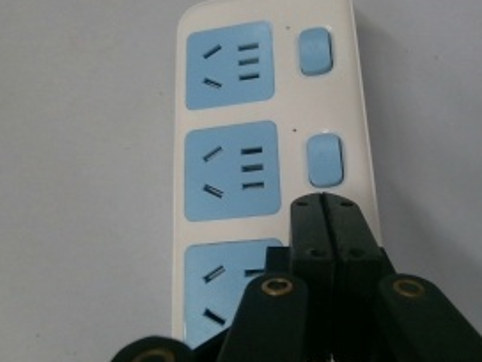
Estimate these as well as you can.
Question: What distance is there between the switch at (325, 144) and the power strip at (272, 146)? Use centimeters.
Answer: I'd say 1.8 centimeters.

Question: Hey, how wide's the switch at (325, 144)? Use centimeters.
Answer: 1.1 centimeters, roughly.

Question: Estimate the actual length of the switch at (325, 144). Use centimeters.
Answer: Probably 1.8 centimeters.

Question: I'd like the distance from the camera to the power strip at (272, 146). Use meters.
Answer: It's roughly 0.134 meters from the lens.

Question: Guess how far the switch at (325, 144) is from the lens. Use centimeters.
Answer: That's 13.0 centimeters.

